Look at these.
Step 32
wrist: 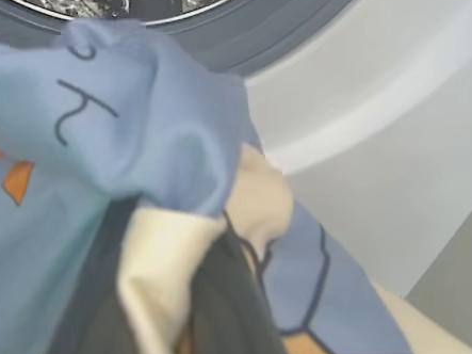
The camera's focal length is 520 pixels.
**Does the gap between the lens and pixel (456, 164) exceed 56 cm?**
no

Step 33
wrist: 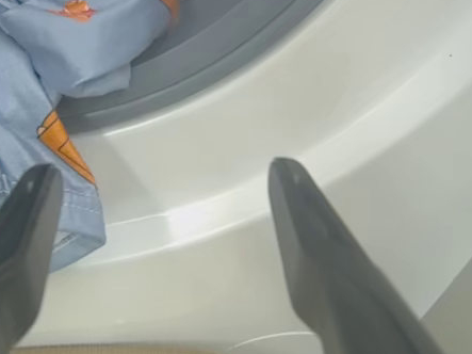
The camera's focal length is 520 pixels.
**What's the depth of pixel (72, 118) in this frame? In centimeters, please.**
20.6

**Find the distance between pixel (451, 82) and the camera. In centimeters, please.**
21.7

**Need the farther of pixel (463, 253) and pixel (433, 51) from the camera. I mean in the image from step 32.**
pixel (463, 253)

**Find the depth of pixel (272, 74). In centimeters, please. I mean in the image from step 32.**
29.6

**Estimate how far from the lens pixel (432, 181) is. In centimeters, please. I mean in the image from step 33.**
25.8

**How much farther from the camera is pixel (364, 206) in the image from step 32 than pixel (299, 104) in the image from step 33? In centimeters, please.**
14.2

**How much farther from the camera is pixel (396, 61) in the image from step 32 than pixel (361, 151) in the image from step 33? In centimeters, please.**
6.0

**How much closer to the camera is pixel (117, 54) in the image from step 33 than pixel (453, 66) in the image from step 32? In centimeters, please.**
11.1

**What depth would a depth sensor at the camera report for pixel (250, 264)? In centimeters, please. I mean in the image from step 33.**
27.5

